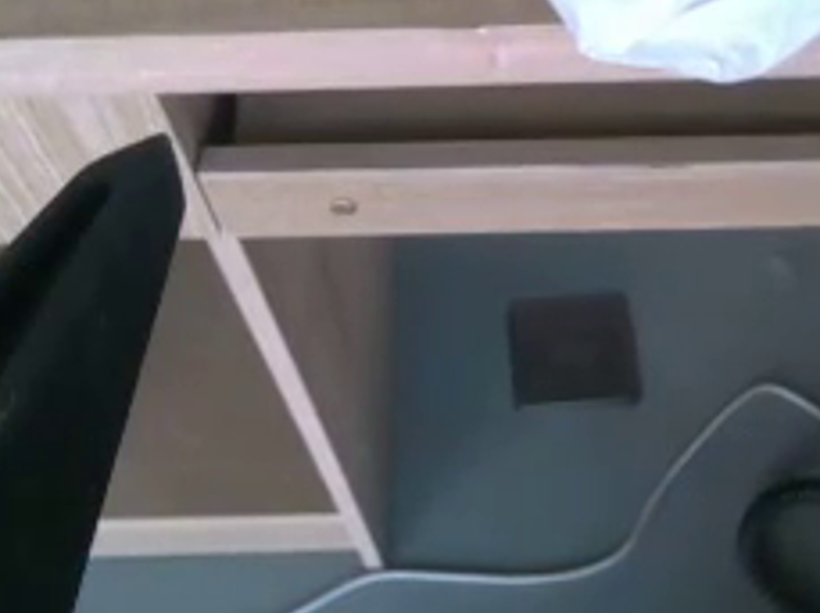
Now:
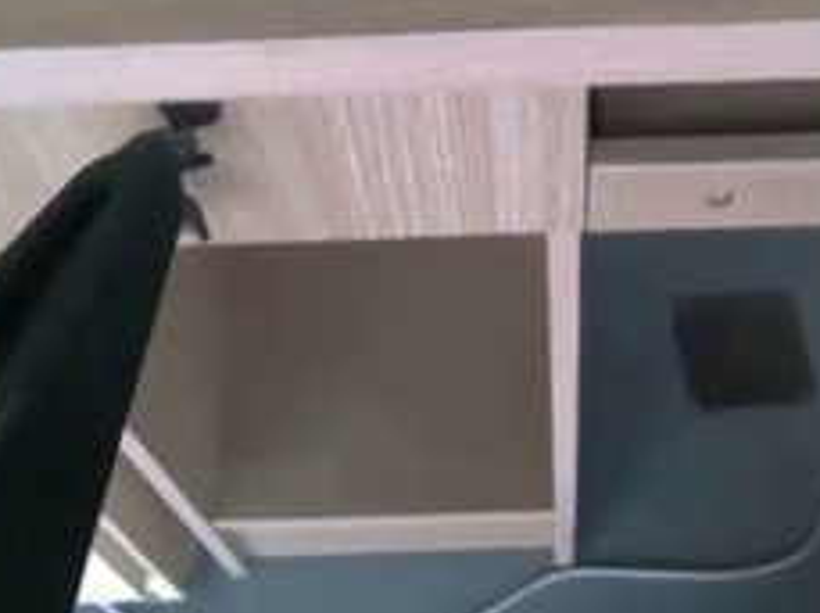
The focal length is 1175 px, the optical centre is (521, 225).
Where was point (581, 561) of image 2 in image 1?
[392, 563]
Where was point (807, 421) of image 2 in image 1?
[632, 424]
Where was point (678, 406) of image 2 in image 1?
[501, 408]
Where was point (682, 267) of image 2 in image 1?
[517, 269]
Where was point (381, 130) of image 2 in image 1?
out of view
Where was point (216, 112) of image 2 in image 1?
out of view
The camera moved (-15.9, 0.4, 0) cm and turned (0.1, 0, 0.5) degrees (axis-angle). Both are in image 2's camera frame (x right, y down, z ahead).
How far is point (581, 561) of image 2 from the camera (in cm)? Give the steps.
Same point in image 1: (392, 563)
Lens distortion: small
Corrected for the turn = (392, 563) rotated by (-0.1, 0, -0.5) degrees = (395, 566)
Disparity in x = 395 − 581 = -186 px
Pixels from centre = 395 − 521 = -126 px
Depth = (focal length × move right − pixels from centre × move ahead) ÷ disparity = (1175 × (-15.9) − (-126) × 0) ÷ (-186) = (-18682.5 − 0) ÷ (-186) = -18682.5 ÷ (-186) = 100.4 cm
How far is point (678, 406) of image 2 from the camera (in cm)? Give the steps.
Same point in image 1: (501, 408)
Lens distortion: small
Corrected for the turn = (501, 408) rotated by (-0.1, 0, -0.5) degrees = (503, 410)
Disparity in x = 503 − 678 = -175 px
Pixels from centre = 503 − 521 = -18 px
Depth = (focal length × move right − pixels from centre × move ahead) ÷ disparity = (1175 × (-15.9) − (-18) × 0) ÷ (-175) = (-18682.5 − 0) ÷ (-175) = -18682.5 ÷ (-175) = 106.8 cm
